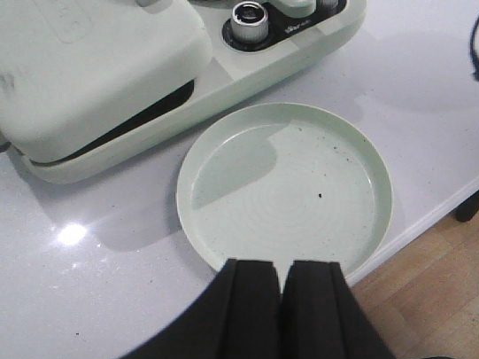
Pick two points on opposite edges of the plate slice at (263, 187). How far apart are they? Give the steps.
Actual size ≈ 18.4 cm
Edge pixels: (179, 174), (391, 209)
Apparent size = √((391 - 179)² + (209 - 174)²) = 215 px
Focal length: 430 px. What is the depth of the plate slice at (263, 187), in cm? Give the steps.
Distance from the camera = focal length × actual size / apparent size = 430 × 18.4 / 215 = 36.8 cm
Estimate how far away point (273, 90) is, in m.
0.445
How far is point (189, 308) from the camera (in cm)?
8.8
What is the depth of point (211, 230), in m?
0.365
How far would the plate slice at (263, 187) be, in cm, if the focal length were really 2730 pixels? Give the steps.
Distance from the camera = focal length × actual size / apparent size = 2730 × 18.4 / 215 = 233.6 cm
